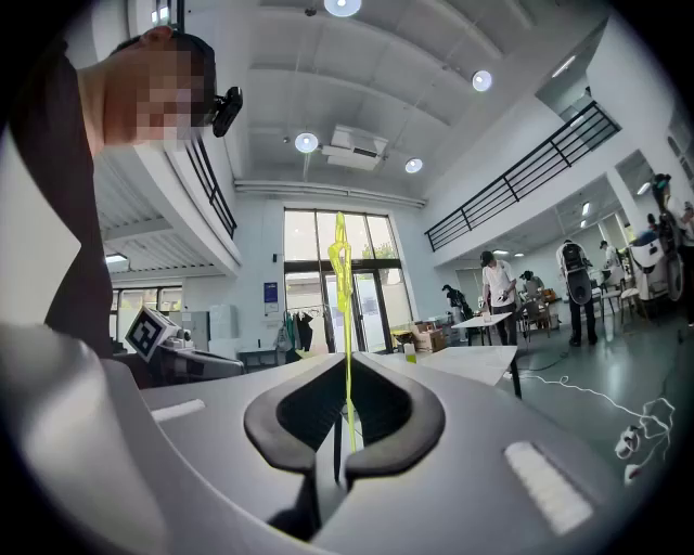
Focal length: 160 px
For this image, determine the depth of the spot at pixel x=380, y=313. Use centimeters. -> Around 434.0 centimeters.
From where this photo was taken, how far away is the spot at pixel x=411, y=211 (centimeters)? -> Around 563.5 centimeters.
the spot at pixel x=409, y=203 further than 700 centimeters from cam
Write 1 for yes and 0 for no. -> 0
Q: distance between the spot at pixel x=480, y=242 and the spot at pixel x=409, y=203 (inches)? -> Around 110.1 inches.
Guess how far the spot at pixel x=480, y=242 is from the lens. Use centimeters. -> Around 347.3 centimeters.
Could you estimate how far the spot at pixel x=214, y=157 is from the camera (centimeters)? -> Around 213.6 centimeters.
